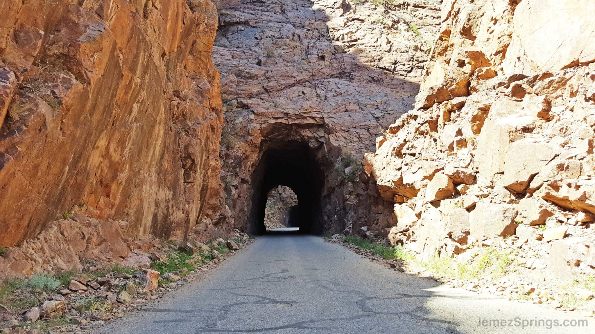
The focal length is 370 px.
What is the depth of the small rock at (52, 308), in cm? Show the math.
Edge pixels: (39, 308), (65, 306)
Physical size: about 36.3 cm
Apparent size = sqrt((65 - 39)^2 + (308 - 306)^2) = 26 px
Distance = focal length * physical size / apparent size = 370 * 36.3 / 26 = 516.6 cm
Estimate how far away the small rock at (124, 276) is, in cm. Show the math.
Edge pixels: (113, 274), (132, 277)
Physical size: about 38.8 cm
Apparent size = sqrt((132 - 113)^2 + (277 - 274)^2) = 19 px
Distance = focal length * physical size / apparent size = 370 * 38.8 / 19 = 755.6 cm
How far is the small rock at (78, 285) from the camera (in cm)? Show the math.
Edge pixels: (69, 282), (87, 289)
Physical size: about 31.0 cm
Apparent size = sqrt((87 - 69)^2 + (289 - 282)^2) = 19 px
Distance = focal length * physical size / apparent size = 370 * 31.0 / 19 = 603.7 cm
